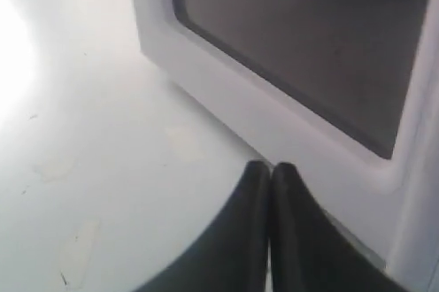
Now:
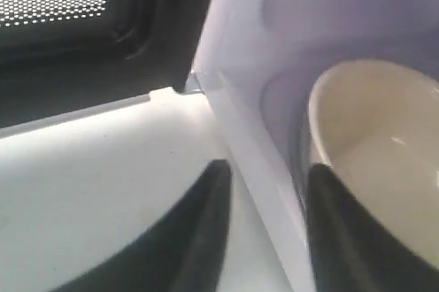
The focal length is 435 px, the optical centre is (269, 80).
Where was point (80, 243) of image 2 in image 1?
[121, 146]
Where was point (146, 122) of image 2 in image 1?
[142, 79]
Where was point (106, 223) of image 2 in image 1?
[135, 133]
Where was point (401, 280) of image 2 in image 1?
on the gripper
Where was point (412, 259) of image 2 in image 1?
on the gripper
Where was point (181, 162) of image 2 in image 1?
[176, 93]
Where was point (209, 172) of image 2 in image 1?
on the gripper
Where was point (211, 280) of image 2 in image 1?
on the gripper
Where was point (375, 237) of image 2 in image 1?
on the gripper
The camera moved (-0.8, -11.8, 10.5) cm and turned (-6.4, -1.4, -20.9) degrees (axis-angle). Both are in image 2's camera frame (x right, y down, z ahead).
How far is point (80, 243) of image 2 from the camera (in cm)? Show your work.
In image 1: (121, 146)
Lens distortion: small
Corrected for the turn = (121, 146) rotated by (6.4, 1.4, 20.9) degrees = (128, 43)
Shift in y = 43 - 243 = -200 px
Pixels from centre = 43 - 80 = -37 px
Depth = (focal length × move down - pixels from centre × move ahead) / shift = (435 × (-11.8) - (-37) × 10.5) / (-200) = (-5133 - (-388.5)) / (-200) = -4744.5 / (-200) = 23.7 cm
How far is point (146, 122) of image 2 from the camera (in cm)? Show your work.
In image 1: (142, 79)
Lens distortion: small
Corrected for the turn = (142, 79) rotated by (6.4, 1.4, 20.9) degrees = (169, -12)
Shift in y = -12 - 122 = -134 px
Pixels from centre = -12 - 80 = -92 px
Depth = (focal length × move down - pixels from centre × move ahead) / shift = (435 × (-11.8) - (-92) × 10.5) / (-134) = (-5133 - (-966)) / (-134) = -4167 / (-134) = 31.1 cm
